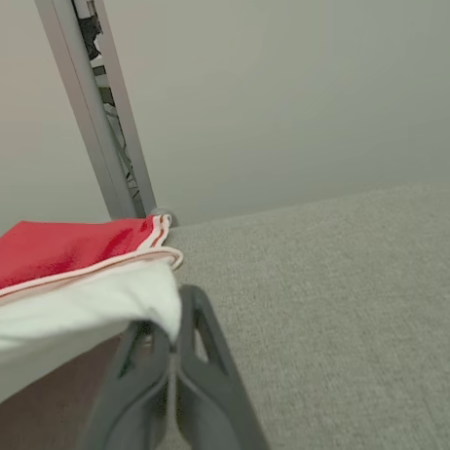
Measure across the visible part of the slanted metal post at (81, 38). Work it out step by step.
True span ≈ 7.0 cm
Endpoints: (51, 48), (111, 29)
Span in the image = √((111 − 51)² + (48 − 29)²) = 63 px
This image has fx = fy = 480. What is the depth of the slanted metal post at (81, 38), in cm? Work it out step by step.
Depth = focal length × true span ÷ span in the image = 480 × 7.0 ÷ 63 = 53.3 cm
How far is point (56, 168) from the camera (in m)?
0.619
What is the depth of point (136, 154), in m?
0.617
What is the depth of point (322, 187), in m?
0.624
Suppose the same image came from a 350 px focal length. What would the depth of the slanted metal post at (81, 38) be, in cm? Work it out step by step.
Depth = focal length × true span ÷ span in the image = 350 × 7.0 ÷ 63 = 38.9 cm
